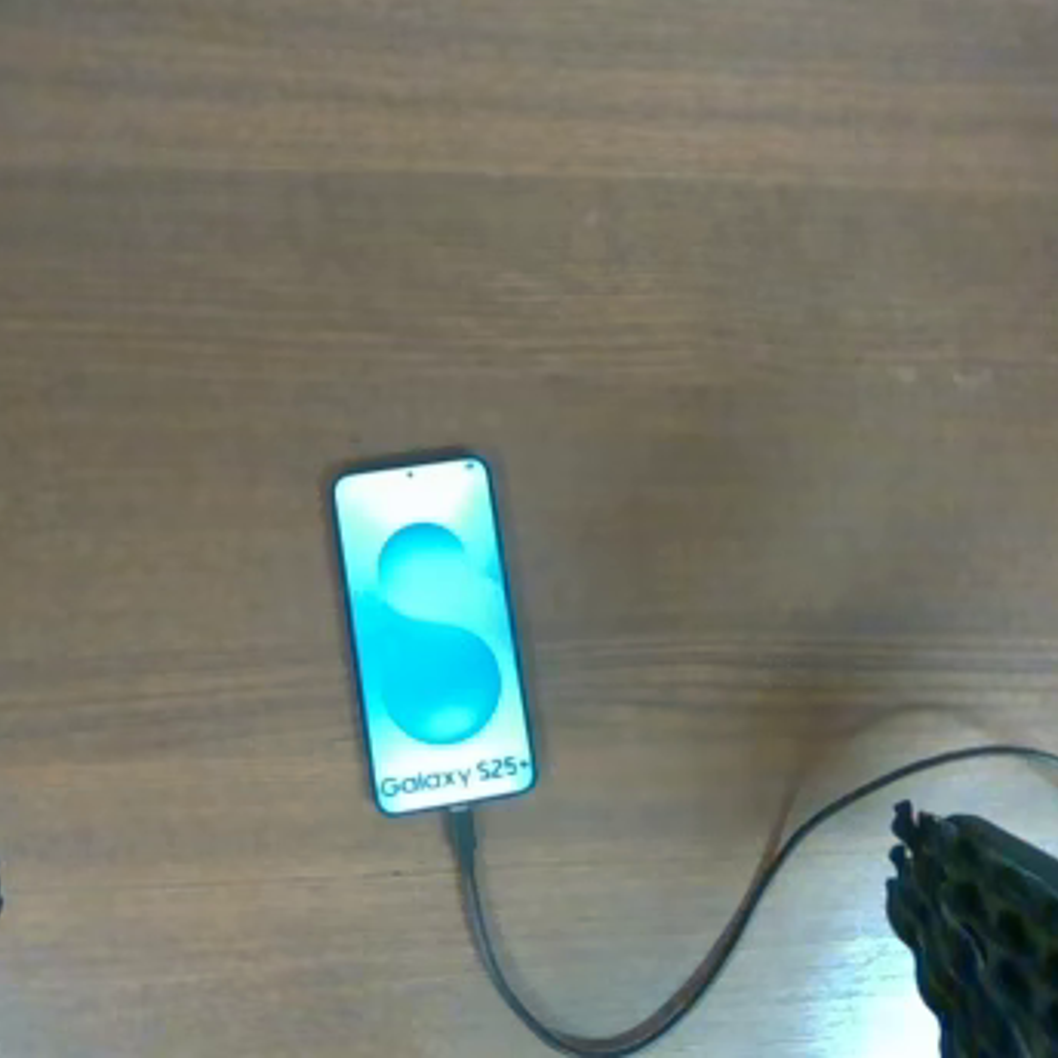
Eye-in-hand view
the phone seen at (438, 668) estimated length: 15.8 cm
